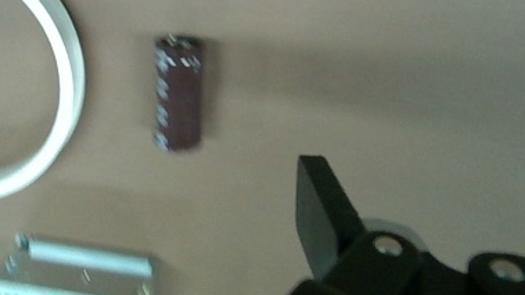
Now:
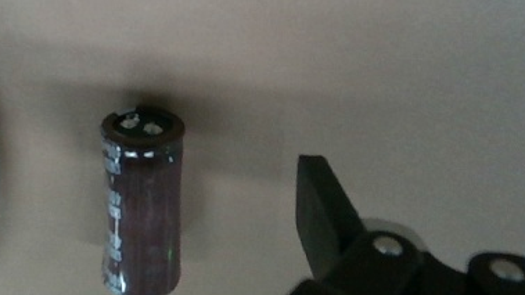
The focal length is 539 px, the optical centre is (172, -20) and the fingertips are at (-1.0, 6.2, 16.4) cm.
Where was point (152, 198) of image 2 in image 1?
[186, 87]
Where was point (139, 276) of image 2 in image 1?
[176, 135]
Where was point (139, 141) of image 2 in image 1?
[178, 52]
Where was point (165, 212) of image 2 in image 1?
[194, 97]
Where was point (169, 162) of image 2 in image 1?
[197, 67]
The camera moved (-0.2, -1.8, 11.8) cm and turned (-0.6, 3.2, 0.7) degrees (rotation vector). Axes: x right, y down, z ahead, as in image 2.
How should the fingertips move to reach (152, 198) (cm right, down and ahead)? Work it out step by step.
Same point in image 1: (186, 87)
Lens distortion: small
Without the rotation = (186, 87) rotated by (0.6, -3.2, -0.7) degrees = (157, 81)
Shift in y = 81 - 198 = -117 px
Pixels from centre = 81 - (-20) = 101 px
Depth = (focal length * move down - pixels from centre * move ahead) / shift = (539 * (-1.8) - 101 * 11.8) / (-117) = (-970.2 - 1191.8) / (-117) = -2162 / (-117) = 18.5 cm
Right of the camera = (x - centre x) * depth / focal length = (152 - 172) * 18.5 / 539 = -0.7 cm
Down from the camera = (y - centre y) * depth / focal length = (198 - (-20)) * 18.5 / 539 = 7.5 cm
From the fingertips = (right, down, depth) - fingertips = (-0.7, 7.5, 18.5) - (-1.0, 6.2, 16.4) = (0.3, 1.3, 2.1) cm
Between the fingers? no
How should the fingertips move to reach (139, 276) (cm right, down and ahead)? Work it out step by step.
Same point in image 1: (176, 135)
Lens distortion: small
Without the rotation = (176, 135) rotated by (0.6, -3.2, -0.7) degrees = (148, 129)
Shift in y = 129 - 276 = -147 px
Pixels from centre = 129 - (-20) = 149 px
Depth = (focal length * move down - pixels from centre * move ahead) / shift = (539 * (-1.8) - 149 * 11.8) / (-147) = (-970.2 - 1758.2) / (-147) = -2728.4 / (-147) = 18.6 cm
Right of the camera = (x - centre x) * depth / focal length = (139 - 172) * 18.6 / 539 = -1.1 cm
Down from the camera = (y - centre y) * depth / focal length = (276 - (-20)) * 18.6 / 539 = 10.2 cm
From the fingertips = (right, down, depth) - fingertips = (-1.1, 10.2, 18.6) - (-1.0, 6.2, 16.4) = (-0.1, 4.0, 2.2) cm
Between the fingers? no
